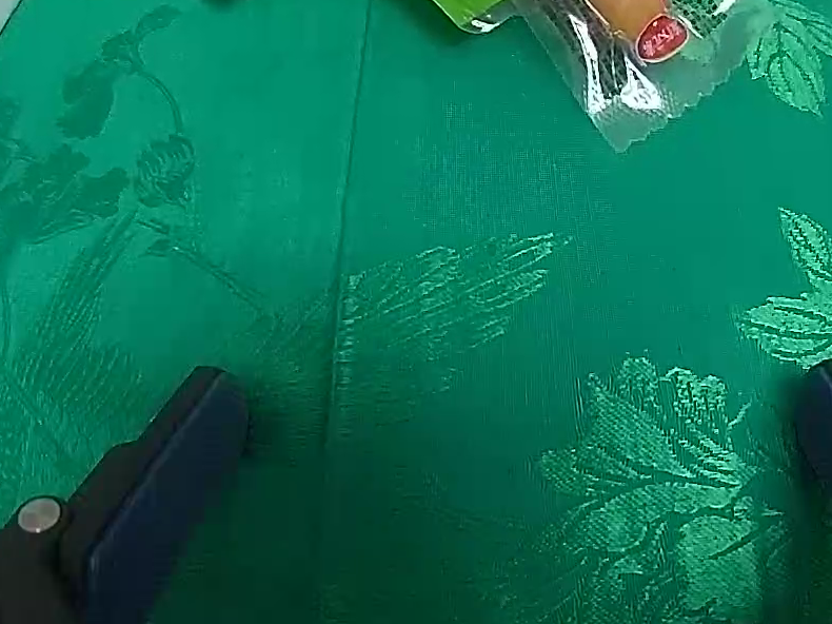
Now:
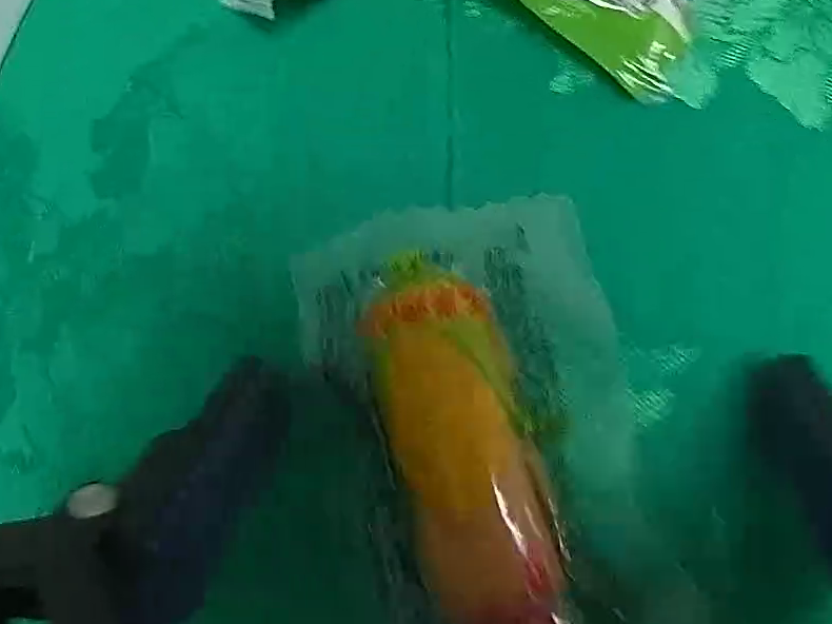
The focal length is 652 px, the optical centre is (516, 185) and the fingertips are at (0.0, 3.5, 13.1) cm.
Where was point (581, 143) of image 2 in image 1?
[472, 83]
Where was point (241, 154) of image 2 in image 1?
[188, 98]
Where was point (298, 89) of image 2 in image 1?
[241, 49]
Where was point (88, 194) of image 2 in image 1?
[57, 135]
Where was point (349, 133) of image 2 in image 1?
[279, 81]
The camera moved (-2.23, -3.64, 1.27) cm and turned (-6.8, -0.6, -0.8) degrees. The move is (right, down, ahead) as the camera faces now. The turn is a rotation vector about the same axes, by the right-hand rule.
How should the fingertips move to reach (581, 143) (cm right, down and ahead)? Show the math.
Match in image 1: (472, 83)
Lens distortion: small
With the camera's turn undone = (472, 83) rotated by (6.8, 0.6, 0.8) degrees = (480, 1)
Shift in y = 1 - 143 = -142 px
Pixels from centre = 1 - 185 = -184 px
Depth = (focal length * move down - pixels from centre * move ahead) / shift = (652 * (-3.64) - (-184) * 1.27) / (-142) = (-2373.28 - (-233.68)) / (-142) = -2139.6 / (-142) = 15.1 cm
Right of the camera = (x - centre x) * depth / focal length = (581 - 516) * 15.1 / 652 = 1.5 cm
Down from the camera = (y - centre y) * depth / focal length = (143 - 185) * 15.1 / 652 = -1.0 cm
Offset = (right, down, depth) - fingertips = (1.5, -1.0, 15.1) - (0.0, 3.5, 13.1) = (1.5, -4.5, 2.0) cm
Between the fingers? no
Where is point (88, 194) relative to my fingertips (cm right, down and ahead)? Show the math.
Match in image 1: (57, 135)
Lens distortion: too large to triangulate
Depth ~ 13.9 cm
Right of the camera ~ -10.8 cm
Down from the camera ~ 0.2 cm
Offset = (right, down, depth) - fingertips = (-10.8, 0.2, 13.9) - (0.0, 3.5, 13.1) = (-10.8, -3.3, 0.8) cm
Between the fingers? no
